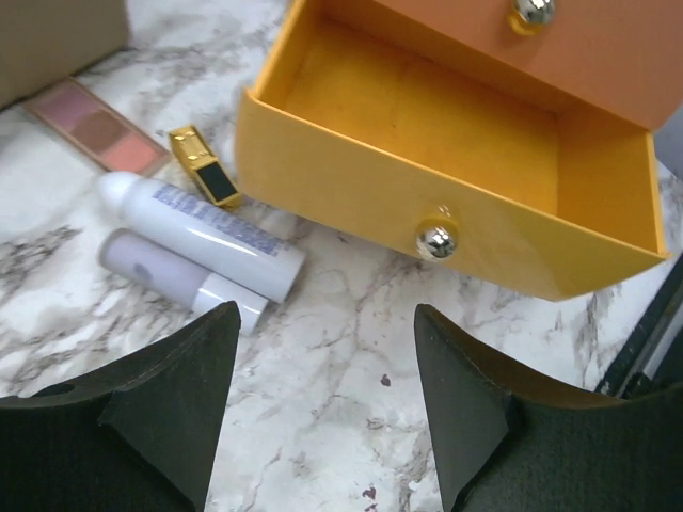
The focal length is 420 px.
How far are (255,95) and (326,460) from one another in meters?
0.24

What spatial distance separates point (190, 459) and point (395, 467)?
0.24 meters

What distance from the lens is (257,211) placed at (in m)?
0.35

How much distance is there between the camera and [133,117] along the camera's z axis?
0.35 m

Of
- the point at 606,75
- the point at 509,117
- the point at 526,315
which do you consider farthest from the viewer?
the point at 526,315

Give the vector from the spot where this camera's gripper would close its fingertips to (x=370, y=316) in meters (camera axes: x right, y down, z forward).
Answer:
(0.028, 0.026, 0.194)

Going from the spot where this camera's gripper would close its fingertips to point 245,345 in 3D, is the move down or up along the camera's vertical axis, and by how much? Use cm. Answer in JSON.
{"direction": "down", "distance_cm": 4.3}

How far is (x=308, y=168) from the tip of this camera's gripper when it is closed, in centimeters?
8.4

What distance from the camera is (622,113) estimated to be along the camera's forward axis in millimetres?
232

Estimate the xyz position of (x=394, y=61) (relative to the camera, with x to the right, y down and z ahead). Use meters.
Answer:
(0.037, -0.150, 0.311)

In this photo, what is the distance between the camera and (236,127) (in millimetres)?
195

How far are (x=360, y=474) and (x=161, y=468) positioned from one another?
0.796ft

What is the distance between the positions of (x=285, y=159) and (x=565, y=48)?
151mm

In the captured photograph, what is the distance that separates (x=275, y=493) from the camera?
0.28 m

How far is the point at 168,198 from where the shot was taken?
288mm

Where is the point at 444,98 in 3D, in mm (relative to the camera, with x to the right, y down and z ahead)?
(74, -121, 311)

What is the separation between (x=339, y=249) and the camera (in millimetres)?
357

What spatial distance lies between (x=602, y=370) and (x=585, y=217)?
0.19m

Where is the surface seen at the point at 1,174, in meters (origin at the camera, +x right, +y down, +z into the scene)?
(-0.255, -0.064, 0.307)

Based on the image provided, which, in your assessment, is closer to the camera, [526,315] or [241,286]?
[241,286]

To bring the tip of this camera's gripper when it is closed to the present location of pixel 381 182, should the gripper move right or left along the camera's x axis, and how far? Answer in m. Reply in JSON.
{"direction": "right", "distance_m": 0.024}

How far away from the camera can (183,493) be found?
99 mm

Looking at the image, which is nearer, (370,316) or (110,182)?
(110,182)

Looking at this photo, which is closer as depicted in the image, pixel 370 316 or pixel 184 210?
pixel 184 210

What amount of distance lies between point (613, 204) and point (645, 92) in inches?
2.49

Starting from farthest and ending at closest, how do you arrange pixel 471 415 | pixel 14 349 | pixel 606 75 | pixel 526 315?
pixel 526 315, pixel 14 349, pixel 606 75, pixel 471 415

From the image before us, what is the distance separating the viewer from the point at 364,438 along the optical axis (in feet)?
1.01
